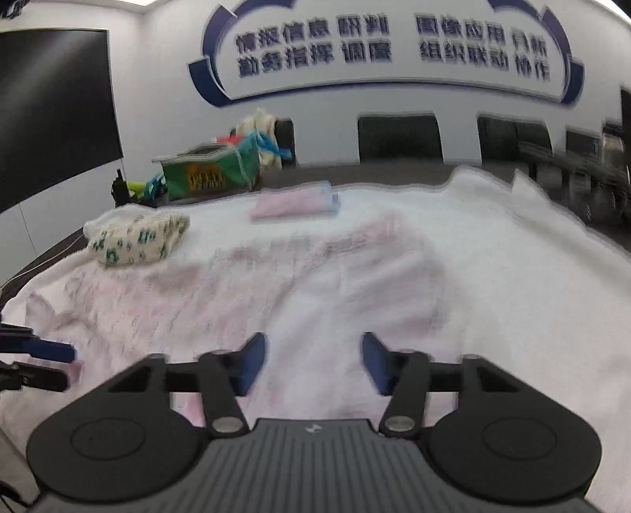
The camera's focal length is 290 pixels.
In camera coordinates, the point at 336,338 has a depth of 24.5 centimetres.
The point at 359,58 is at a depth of 213.6 centimetres.
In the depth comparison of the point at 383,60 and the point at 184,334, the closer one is the point at 184,334.
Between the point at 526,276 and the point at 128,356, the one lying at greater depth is the point at 526,276.
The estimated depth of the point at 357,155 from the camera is 259.1 centimetres.
